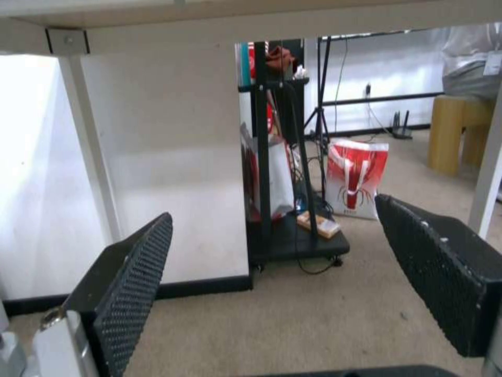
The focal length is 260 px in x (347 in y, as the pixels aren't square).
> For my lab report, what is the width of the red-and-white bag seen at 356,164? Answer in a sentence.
The estimated width of the red-and-white bag seen at 356,164 is 26.3 centimetres.
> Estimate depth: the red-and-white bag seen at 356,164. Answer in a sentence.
The estimated depth of the red-and-white bag seen at 356,164 from the camera is 129.9 centimetres.
